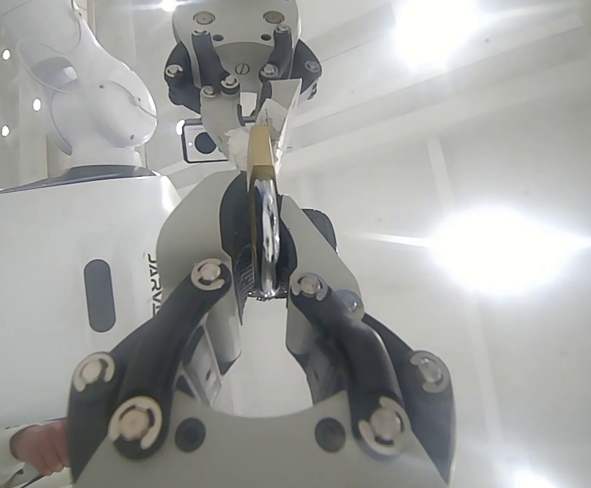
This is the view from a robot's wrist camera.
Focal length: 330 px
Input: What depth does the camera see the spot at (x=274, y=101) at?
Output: around 152 millimetres
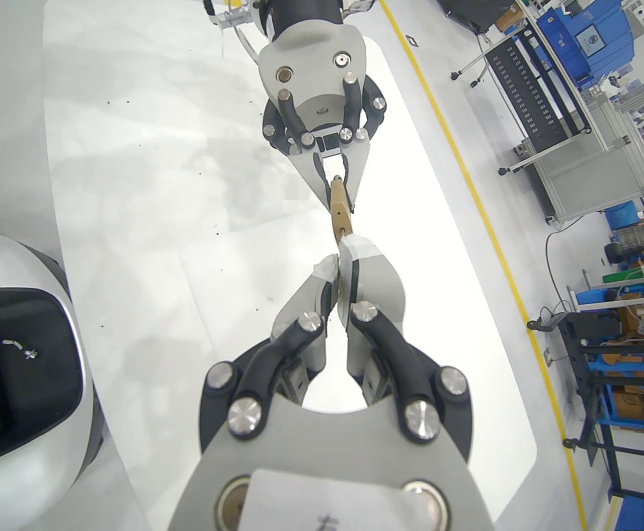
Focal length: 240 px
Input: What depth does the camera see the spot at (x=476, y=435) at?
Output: around 374 millimetres
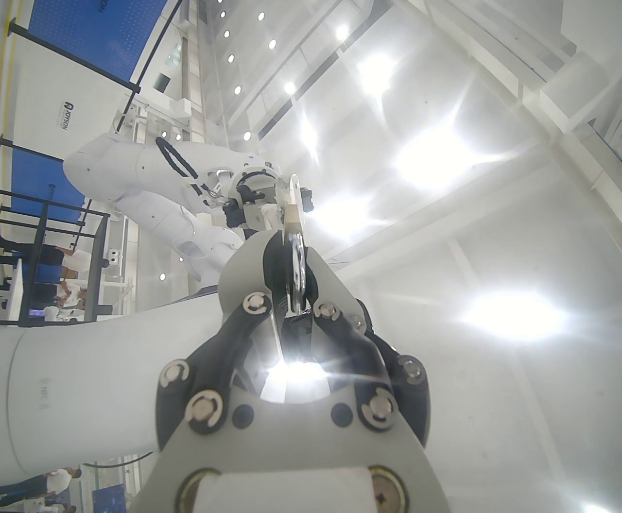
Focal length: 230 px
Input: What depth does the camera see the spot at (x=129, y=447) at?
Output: around 324 millimetres
